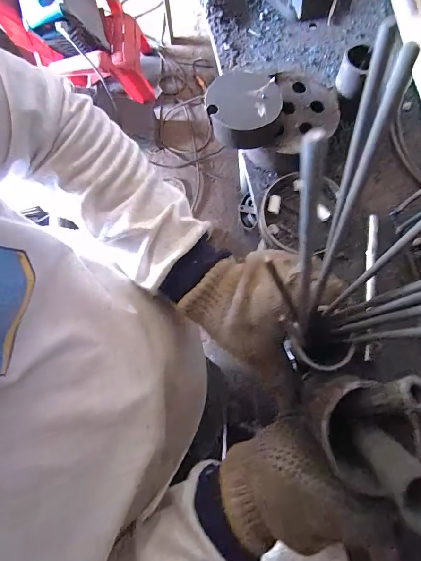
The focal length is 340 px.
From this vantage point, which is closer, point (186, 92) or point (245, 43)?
point (245, 43)

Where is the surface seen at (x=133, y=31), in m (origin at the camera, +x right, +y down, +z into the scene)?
(-0.339, -1.093, 1.332)

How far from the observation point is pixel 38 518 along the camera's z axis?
22.6cm

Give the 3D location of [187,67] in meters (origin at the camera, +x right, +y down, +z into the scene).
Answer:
(-0.111, -1.017, 1.448)

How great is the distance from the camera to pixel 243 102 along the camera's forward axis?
11.51 inches

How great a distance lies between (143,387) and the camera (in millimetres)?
263

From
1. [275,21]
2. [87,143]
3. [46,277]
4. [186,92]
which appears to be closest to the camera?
[46,277]

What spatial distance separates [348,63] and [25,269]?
0.326 meters

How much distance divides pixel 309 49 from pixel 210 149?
1.000 m

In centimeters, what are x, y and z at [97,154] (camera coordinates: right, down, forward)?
(-9.0, -10.5, 27.0)

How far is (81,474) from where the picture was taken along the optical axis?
0.245 m

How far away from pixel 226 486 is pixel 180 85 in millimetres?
1533

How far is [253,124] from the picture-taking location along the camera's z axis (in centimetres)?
28.8

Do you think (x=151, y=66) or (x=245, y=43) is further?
(x=151, y=66)

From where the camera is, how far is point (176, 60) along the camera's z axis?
56.72 inches

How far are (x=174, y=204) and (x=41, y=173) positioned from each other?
0.101m

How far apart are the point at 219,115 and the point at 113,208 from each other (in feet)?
0.418

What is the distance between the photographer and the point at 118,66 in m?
1.173

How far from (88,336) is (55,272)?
5.0cm

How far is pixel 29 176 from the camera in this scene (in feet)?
0.878

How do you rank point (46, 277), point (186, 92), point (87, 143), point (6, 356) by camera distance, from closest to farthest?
point (6, 356) → point (46, 277) → point (87, 143) → point (186, 92)

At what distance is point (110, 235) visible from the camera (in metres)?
0.286

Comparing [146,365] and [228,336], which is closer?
[146,365]
